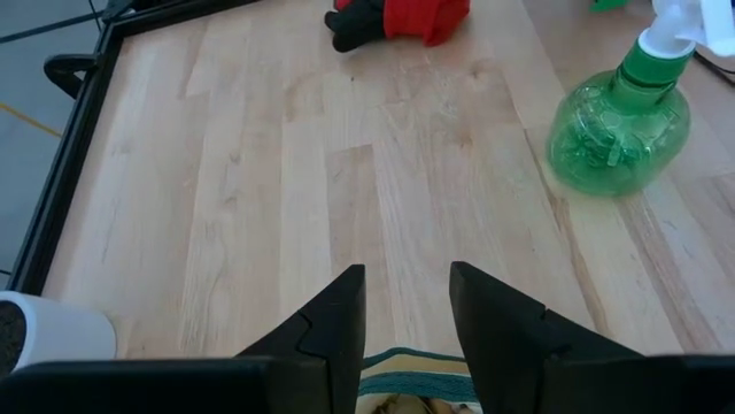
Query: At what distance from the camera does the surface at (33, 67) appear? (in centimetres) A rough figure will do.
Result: About 224 centimetres
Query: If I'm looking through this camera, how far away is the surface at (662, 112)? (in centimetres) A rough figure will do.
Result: About 24 centimetres
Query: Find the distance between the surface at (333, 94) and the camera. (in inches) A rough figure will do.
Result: About 16 inches
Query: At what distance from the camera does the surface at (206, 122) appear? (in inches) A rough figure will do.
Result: About 17 inches
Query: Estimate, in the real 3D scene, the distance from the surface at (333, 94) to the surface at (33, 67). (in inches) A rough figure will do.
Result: About 111 inches
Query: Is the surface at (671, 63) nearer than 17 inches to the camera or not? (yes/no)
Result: Yes
